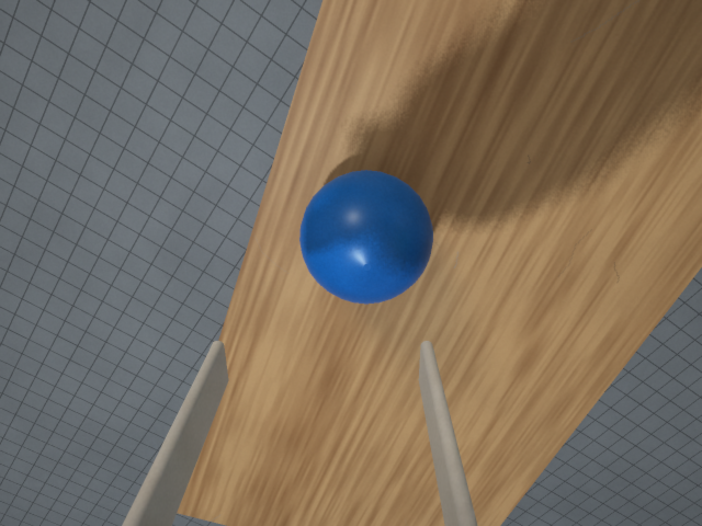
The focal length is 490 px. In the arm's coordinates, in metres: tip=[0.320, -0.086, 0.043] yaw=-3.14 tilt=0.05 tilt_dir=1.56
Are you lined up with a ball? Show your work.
Ball: pixel (366, 237)
Where the gripper would land: (333, 264)
Offset right in the image ≈ 0.013 m
Offset up in the image ≈ 0.011 m
Image right, in the arm's axes = (cos(yaw), sin(yaw)) = (cos(-3.14), sin(-3.14)) = (-1.000, -0.002)
Image up, in the arm's axes = (-sin(yaw), cos(yaw)) = (0.002, -1.000)
Move = offset right × image right + offset up × image up = 0.013 × (-1.000, -0.002) + 0.011 × (0.002, -1.000) = (-0.013, -0.011) m
Goal = tip + move = (0.320, -0.086) + (-0.013, -0.011) = (0.307, -0.097) m
Length of the move = √((-0.013)² + (-0.011)²) = 0.017 m
Lined up (within 0.02 m)? 0.017 < 0.02, so yes
